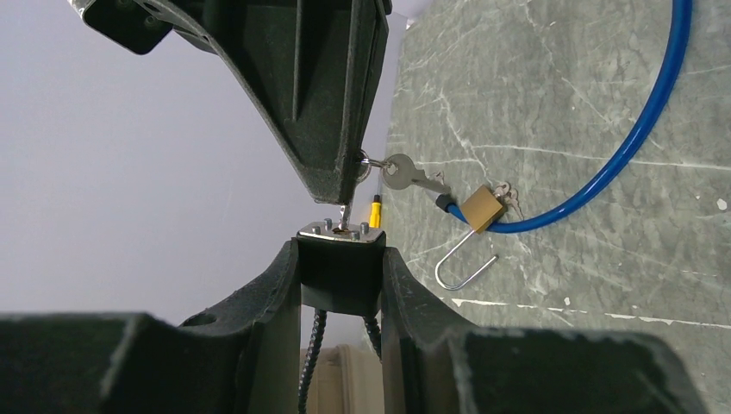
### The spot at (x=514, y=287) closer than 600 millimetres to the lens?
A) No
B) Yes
B

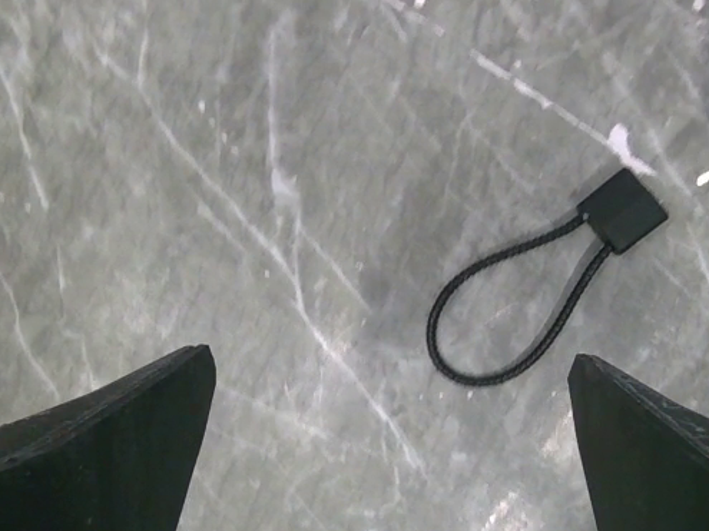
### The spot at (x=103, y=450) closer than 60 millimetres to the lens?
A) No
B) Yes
A

